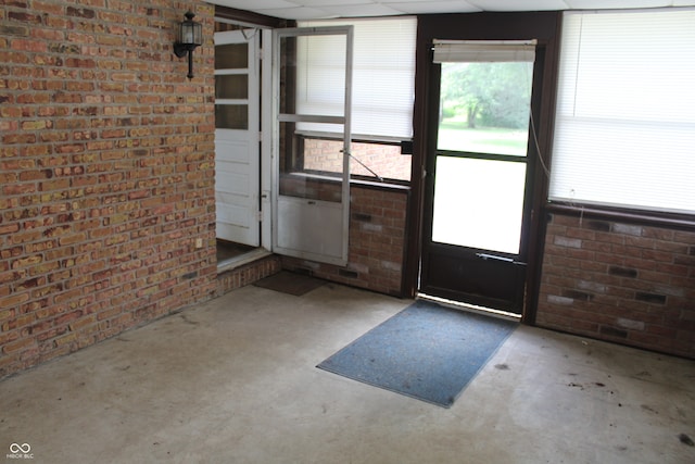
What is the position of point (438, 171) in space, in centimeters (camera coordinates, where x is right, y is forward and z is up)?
(77, 533, 52)

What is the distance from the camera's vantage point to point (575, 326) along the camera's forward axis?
15.8 feet

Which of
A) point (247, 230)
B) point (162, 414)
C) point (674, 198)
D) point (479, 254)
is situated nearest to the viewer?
point (162, 414)

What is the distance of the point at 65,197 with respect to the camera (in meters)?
3.96

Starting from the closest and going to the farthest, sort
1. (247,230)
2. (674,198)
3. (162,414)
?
(162,414)
(674,198)
(247,230)

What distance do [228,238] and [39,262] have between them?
2.61 metres

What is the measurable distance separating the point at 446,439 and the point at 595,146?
8.21 ft

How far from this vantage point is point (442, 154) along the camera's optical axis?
528 cm

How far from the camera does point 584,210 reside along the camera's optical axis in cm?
464

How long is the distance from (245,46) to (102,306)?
2.83 m

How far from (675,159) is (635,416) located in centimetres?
183

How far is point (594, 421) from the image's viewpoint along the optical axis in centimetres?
354

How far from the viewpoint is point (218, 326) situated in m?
4.73

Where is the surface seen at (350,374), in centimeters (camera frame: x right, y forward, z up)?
(2, 402, -91)

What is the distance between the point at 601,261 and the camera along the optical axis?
4.63 meters

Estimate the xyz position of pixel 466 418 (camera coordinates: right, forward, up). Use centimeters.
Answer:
(67, 352, -105)

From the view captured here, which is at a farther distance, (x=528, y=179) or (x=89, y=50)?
(x=528, y=179)

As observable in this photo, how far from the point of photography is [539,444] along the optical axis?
3.29 m

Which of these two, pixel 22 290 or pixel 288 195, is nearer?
pixel 22 290

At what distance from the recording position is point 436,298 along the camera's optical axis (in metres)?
5.52

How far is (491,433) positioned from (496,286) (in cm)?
200

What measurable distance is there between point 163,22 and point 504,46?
2.53 m
